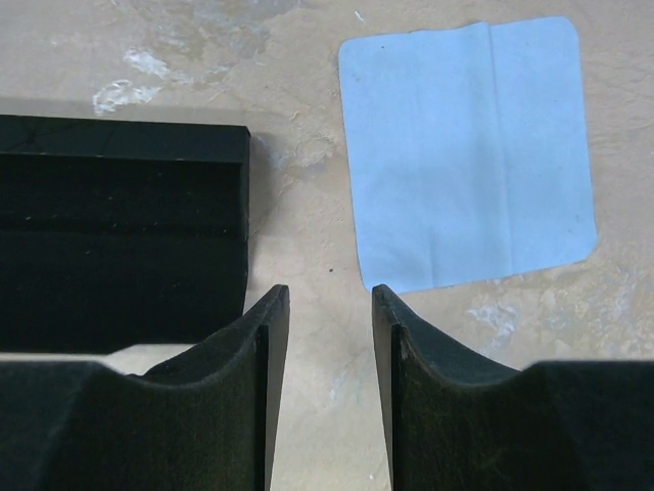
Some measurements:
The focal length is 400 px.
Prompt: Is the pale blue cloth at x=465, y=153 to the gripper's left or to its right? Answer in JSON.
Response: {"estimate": "right"}

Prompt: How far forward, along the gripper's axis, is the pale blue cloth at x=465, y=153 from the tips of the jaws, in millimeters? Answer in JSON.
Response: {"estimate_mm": 95}

